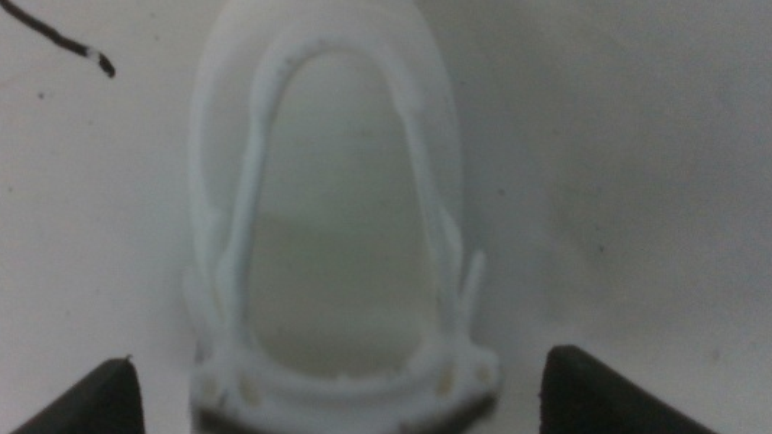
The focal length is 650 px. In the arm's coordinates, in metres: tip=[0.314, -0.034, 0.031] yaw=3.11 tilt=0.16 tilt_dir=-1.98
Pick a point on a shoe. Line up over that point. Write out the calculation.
Shoe: at (334, 249)
Spot straight below the gripper: (347, 395)
Offset right in the image ≈ -0.001 m
Offset up in the image ≈ 0.023 m
Image right, in the arm's axes = (cos(yaw), sin(yaw)) = (cos(3.11), sin(3.11)) = (-1.000, 0.032)
Image up, in the arm's axes = (-sin(yaw), cos(yaw)) = (-0.032, -1.000)
Move = offset right · image right + offset up · image up = -0.001 · (-1.000, 0.032) + 0.023 · (-0.032, -1.000) = (0.000, -0.023) m
Target = tip + move = (0.314, -0.034) + (0.000, -0.023) = (0.314, -0.057) m
Length of the move = √(0.000² + (-0.023)²) = 0.023 m
Lined up before the move (within 0.02 m)? 0.023 ≥ 0.02, so no
